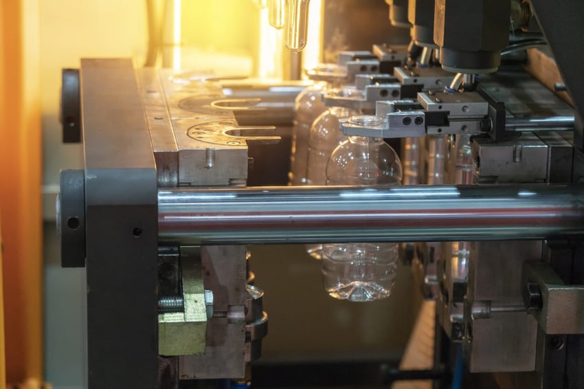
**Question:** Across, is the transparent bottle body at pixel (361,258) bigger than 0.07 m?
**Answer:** yep

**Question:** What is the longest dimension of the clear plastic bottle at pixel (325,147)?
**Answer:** 0.2 m

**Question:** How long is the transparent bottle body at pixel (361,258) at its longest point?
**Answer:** 0.2 m

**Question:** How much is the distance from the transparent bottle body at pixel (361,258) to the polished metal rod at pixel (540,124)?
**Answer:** 0.4 m

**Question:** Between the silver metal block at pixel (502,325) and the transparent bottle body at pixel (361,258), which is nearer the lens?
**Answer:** the silver metal block

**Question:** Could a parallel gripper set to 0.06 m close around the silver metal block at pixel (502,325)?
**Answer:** nope

